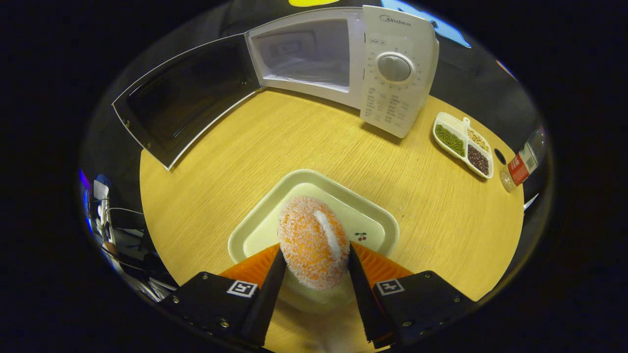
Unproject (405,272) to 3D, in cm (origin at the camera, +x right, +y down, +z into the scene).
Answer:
(6.4, 7.4, 7.7)

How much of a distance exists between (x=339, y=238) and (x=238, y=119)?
0.972 feet

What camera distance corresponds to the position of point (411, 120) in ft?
0.517

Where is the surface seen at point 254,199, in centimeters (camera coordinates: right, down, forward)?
(-6.9, 2.6, 16.9)

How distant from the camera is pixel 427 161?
0.580 ft

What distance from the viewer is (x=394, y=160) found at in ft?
0.598

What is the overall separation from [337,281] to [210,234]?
0.154m

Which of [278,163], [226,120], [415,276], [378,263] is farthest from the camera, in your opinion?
[226,120]

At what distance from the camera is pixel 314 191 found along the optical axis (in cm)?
17.1

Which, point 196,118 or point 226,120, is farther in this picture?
point 226,120

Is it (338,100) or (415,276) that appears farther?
(338,100)

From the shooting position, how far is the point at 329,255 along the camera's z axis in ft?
0.341

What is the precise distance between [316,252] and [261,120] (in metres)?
0.253

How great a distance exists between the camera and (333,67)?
268mm

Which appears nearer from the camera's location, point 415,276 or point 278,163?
point 415,276

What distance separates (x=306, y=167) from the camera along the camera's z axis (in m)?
0.187

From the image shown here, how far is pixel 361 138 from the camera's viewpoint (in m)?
0.205

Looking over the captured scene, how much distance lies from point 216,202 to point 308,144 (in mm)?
151

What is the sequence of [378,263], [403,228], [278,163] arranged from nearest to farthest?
1. [378,263]
2. [403,228]
3. [278,163]

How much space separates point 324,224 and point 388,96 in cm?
17.3

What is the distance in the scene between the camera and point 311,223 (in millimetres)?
117

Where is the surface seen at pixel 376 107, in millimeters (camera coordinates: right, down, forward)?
(80, -107, 170)

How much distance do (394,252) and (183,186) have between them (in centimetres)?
31.1
